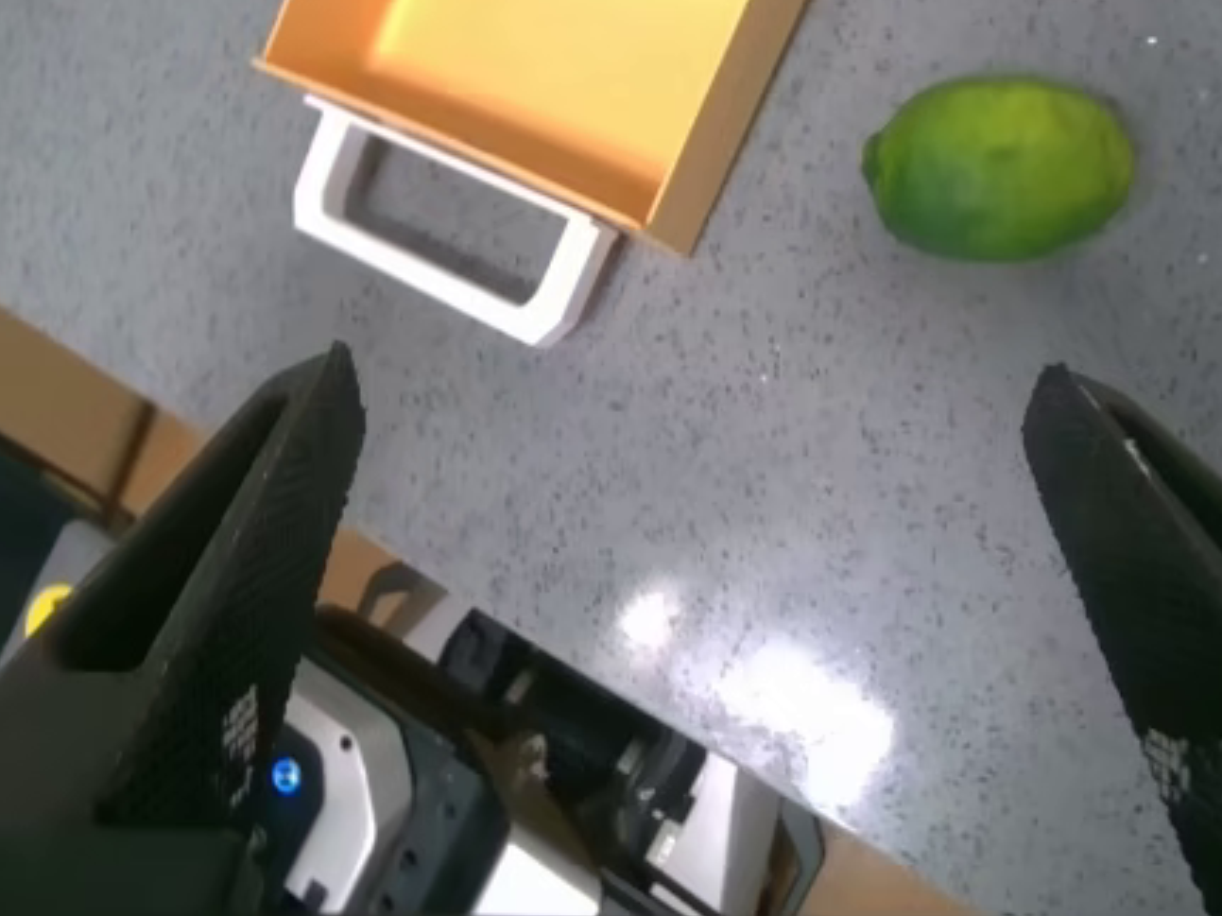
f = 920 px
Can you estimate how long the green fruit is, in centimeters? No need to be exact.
9
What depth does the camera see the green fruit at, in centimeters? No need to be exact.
29
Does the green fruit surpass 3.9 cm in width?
Yes
